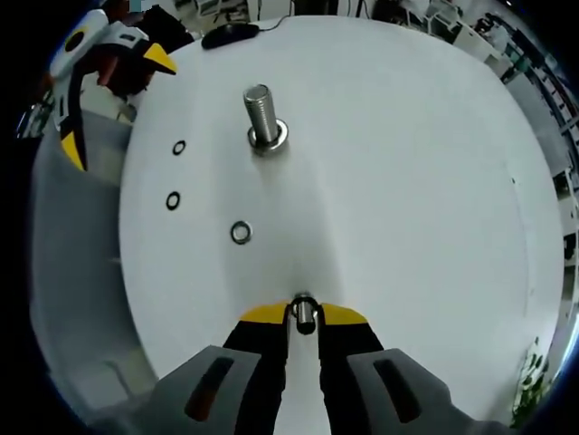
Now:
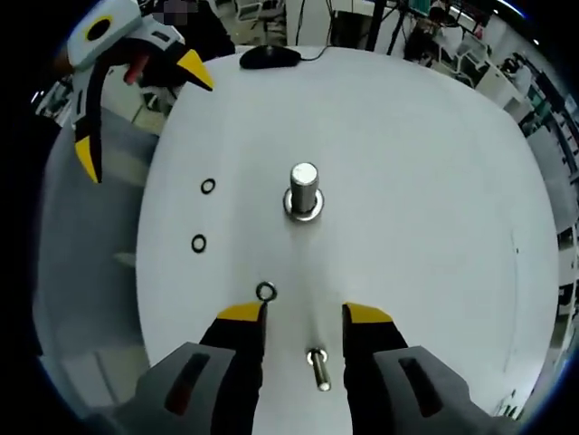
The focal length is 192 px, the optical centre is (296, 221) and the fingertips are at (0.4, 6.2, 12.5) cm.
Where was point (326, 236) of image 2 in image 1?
[297, 165]
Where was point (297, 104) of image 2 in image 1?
[258, 65]
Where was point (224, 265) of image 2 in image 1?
[199, 216]
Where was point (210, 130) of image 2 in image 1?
[178, 105]
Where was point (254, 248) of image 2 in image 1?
[226, 191]
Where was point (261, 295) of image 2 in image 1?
[235, 236]
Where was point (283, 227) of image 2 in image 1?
[251, 163]
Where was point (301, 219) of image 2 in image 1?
[267, 149]
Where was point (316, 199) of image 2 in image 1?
[279, 128]
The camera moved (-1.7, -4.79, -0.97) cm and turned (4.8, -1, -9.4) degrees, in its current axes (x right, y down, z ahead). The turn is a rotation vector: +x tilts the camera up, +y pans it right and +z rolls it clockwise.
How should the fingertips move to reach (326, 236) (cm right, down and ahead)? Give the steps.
In image 1: (297, 165)
Lens distortion: small
Without the rotation = (297, 165) rotated by (-4.8, 1, 9.4) degrees = (308, 183)
Disparity in y = 183 - 236 = -53 px
Pixels from centre = 183 - 221 = -38 px
Depth = (focal length * move down - pixels from centre * move ahead) / disparity = (192 * (-4.79) - (-38) * (-0.97)) / (-53) = (-919.68 - 36.86) / (-53) = -956.54 / (-53) = 18.0 cm
Right of the camera = (x - centre x) * depth / focal length = (326 - 296) * 18.0 / 192 = 2.8 cm
Down from the camera = (y - centre y) * depth / focal length = (236 - 221) * 18.0 / 192 = 1.4 cm
Offset = (right, down, depth) - fingertips = (2.8, 1.4, 18.0) - (0.4, 6.2, 12.5) = (2.4, -4.8, 5.5) cm
Would the fingertips close on that exact spot? no
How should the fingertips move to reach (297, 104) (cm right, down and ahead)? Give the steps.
In image 1: (258, 65)
Lens distortion: too large to triangulate
Depth by eye ~ 22.5 cm
Right of the camera ~ 0.1 cm
Down from the camera ~ -15.7 cm
Offset = (right, down, depth) - fingertips = (0.1, -15.7, 22.5) - (0.4, 6.2, 12.5) = (-0.3, -21.9, 10.0) cm
Would the fingertips close on that exact spot? no
